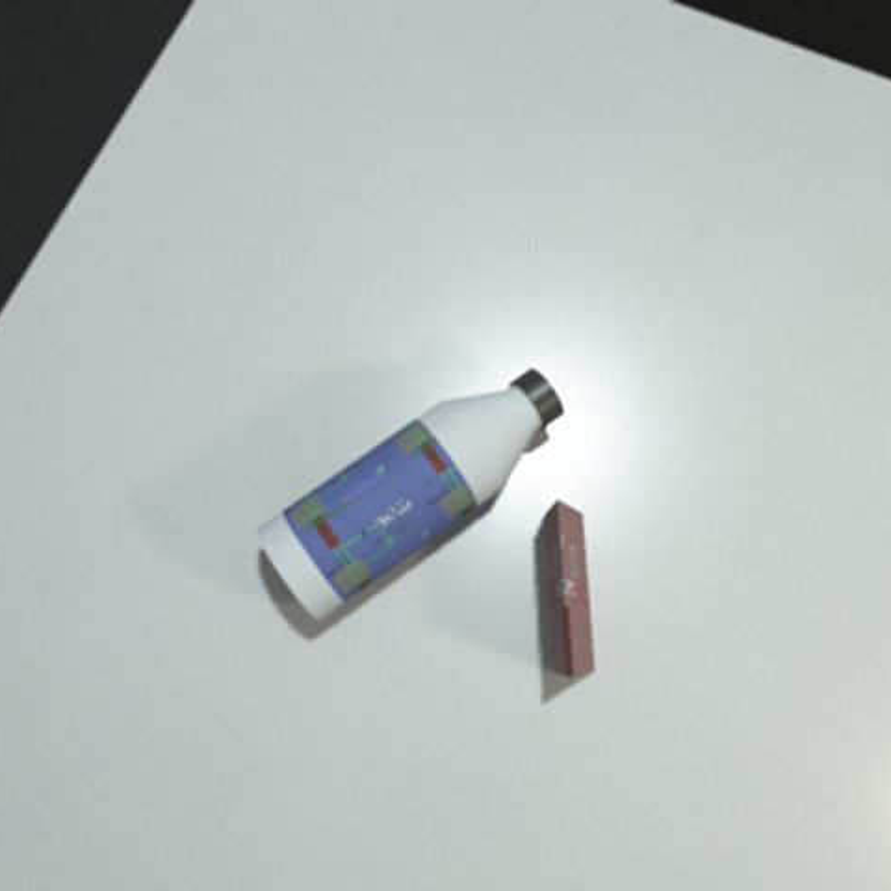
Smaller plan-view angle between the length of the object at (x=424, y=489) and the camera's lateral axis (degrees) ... 36
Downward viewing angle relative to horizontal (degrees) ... 76
